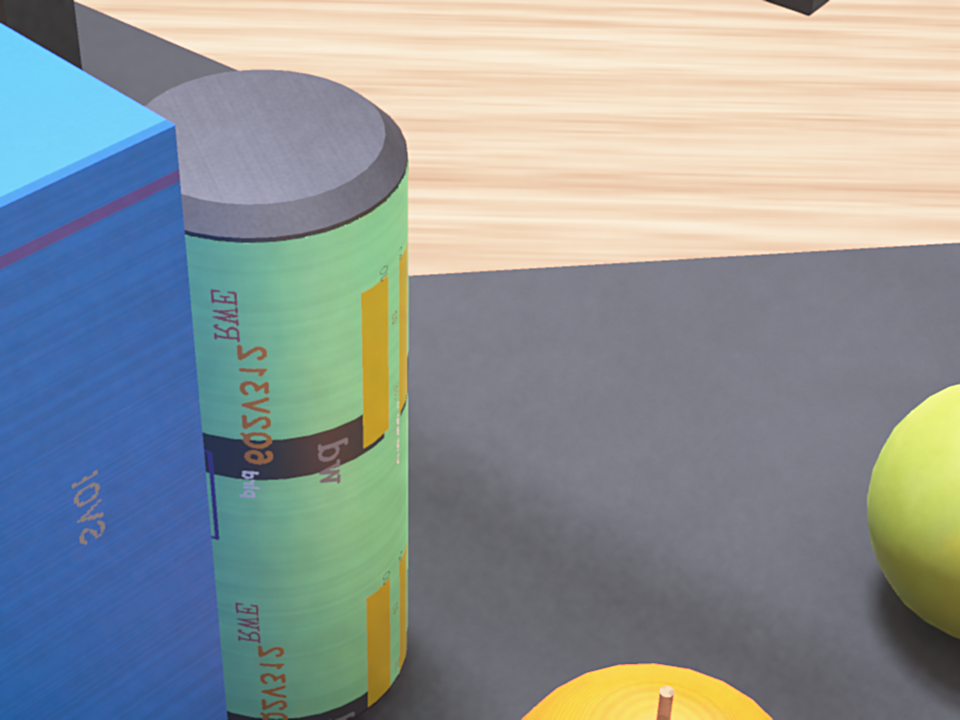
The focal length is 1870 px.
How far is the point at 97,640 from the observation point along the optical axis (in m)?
0.274

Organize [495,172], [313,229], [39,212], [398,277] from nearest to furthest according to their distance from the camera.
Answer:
[39,212] → [313,229] → [398,277] → [495,172]

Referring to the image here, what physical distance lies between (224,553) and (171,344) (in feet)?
0.351

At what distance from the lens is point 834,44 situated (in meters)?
0.638

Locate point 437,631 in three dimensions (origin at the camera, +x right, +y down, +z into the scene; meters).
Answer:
(-0.010, 0.061, 0.418)

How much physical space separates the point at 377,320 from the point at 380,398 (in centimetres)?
1.9

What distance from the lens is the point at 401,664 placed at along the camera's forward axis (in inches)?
15.84

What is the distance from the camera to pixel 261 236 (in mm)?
310

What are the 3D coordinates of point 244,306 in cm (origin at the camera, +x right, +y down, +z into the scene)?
(-4.0, -0.9, 31.8)

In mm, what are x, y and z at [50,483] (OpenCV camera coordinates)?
(-58, 17, 251)

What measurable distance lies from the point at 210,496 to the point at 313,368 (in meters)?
0.037

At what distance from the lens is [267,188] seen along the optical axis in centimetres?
31.4

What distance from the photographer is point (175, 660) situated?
0.291m

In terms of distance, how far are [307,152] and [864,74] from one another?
343mm

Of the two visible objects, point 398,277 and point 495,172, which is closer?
point 398,277

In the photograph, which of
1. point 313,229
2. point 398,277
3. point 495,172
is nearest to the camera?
point 313,229

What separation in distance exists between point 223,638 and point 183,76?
263 millimetres

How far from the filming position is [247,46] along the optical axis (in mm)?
626

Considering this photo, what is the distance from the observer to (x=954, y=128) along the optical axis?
1.956ft

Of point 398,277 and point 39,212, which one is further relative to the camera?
point 398,277

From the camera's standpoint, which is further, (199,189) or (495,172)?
(495,172)

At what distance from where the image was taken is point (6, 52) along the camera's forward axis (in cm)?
25.0

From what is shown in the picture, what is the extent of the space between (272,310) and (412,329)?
18.6cm
